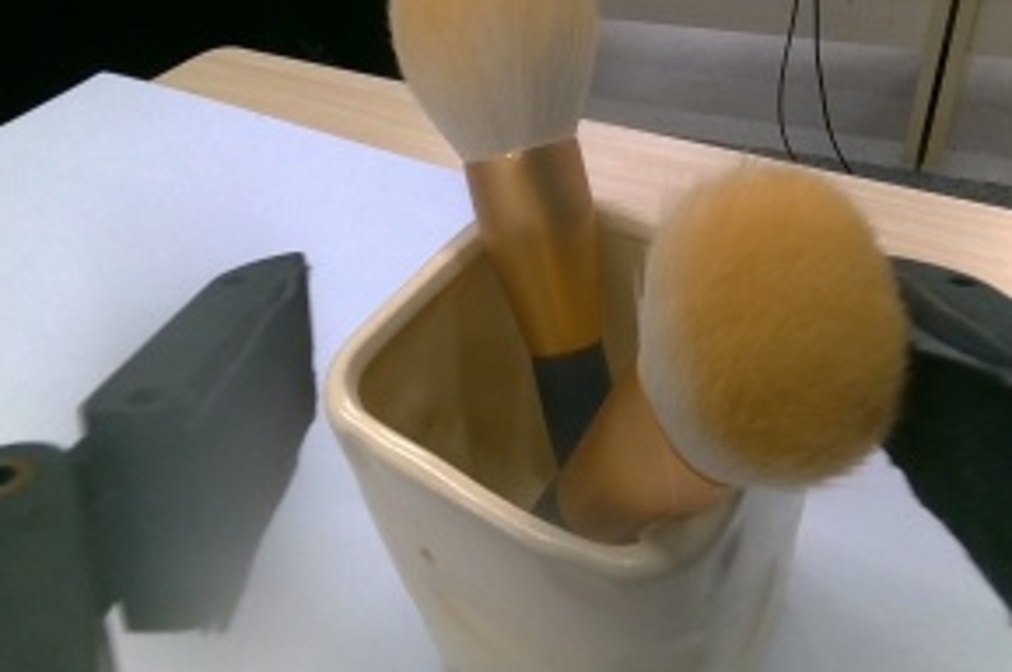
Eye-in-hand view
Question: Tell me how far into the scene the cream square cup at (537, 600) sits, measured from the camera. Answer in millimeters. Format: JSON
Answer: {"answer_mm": 129}

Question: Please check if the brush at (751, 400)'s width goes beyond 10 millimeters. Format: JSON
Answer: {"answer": true}

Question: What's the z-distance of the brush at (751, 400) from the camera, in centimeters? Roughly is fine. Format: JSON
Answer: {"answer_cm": 8}

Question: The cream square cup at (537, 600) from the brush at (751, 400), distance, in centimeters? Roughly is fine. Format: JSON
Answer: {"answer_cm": 7}

